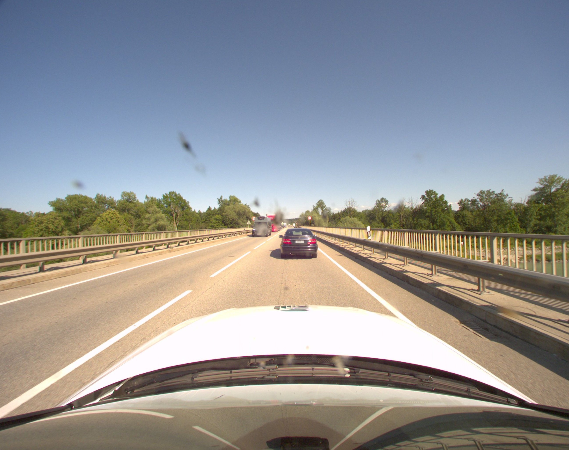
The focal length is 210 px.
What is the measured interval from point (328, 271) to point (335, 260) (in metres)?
2.16

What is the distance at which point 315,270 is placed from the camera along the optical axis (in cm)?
718

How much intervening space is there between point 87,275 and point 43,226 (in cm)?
10076

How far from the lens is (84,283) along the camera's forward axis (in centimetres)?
596

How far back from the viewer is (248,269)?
7486mm

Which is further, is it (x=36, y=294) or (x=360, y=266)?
(x=360, y=266)

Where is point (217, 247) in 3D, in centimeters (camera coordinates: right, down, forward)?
(-477, 157, 1537)

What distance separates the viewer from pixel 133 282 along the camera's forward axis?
5959mm

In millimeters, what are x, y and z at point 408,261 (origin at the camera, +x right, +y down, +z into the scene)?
(4250, 1232, 7208)

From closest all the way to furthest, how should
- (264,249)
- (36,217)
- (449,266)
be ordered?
(449,266) < (264,249) < (36,217)

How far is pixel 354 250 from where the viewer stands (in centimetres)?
1081

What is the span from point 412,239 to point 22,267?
44.4 feet

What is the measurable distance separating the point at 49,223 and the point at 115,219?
63.0 feet

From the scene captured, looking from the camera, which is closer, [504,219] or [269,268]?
[269,268]

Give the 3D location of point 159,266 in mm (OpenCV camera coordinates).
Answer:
(-4706, 1572, 8194)

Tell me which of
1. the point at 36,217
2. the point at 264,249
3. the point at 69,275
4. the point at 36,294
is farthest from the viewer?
the point at 36,217

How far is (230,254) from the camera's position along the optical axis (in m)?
11.3

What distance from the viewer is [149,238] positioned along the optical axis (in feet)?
44.0

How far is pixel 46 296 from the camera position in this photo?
4836mm

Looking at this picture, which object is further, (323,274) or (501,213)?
(501,213)

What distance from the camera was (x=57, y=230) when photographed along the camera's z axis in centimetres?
7491

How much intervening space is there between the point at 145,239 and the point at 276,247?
317 inches

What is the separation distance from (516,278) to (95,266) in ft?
37.0
